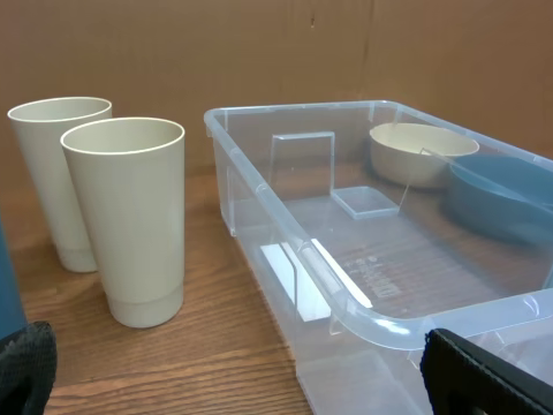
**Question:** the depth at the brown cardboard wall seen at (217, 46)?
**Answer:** 21.3 inches

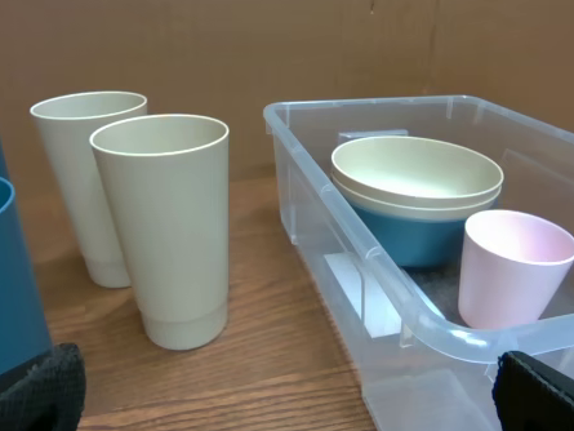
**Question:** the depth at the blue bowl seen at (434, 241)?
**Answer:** 14.9 inches

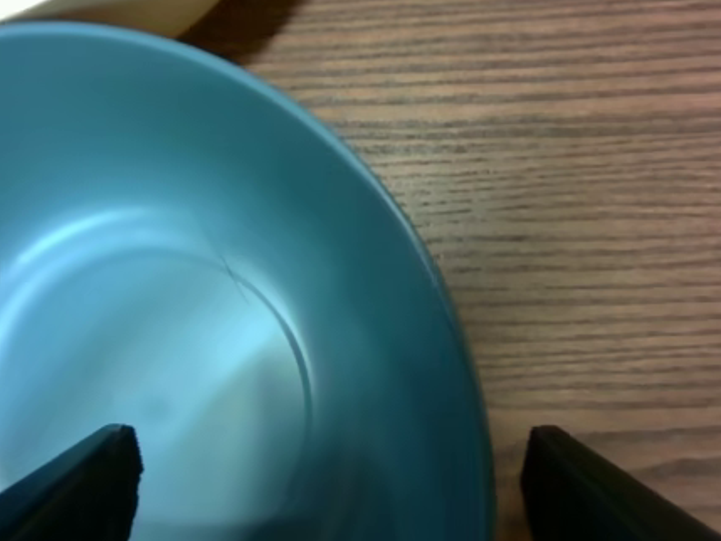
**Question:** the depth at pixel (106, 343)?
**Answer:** 6.3 inches

